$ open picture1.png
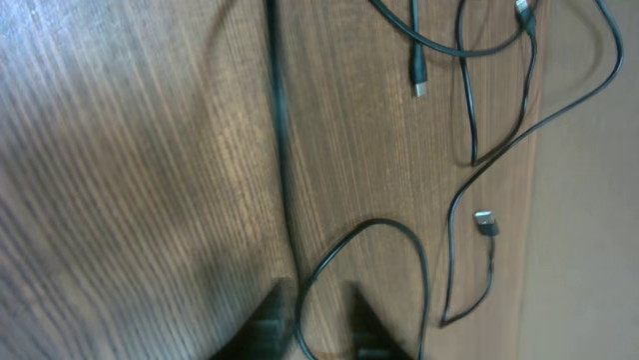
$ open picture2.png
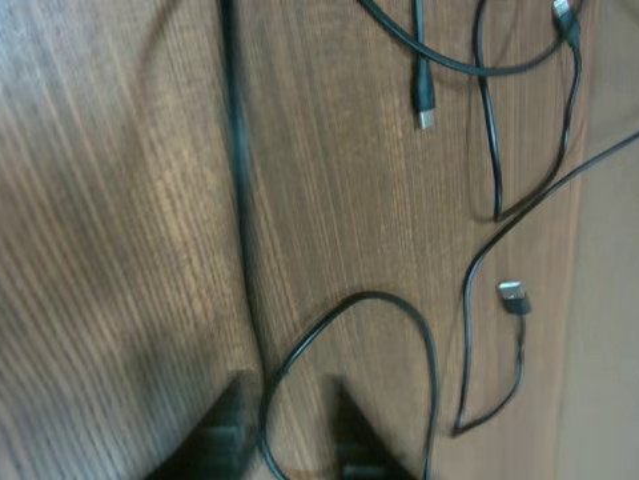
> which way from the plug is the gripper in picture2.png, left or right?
left
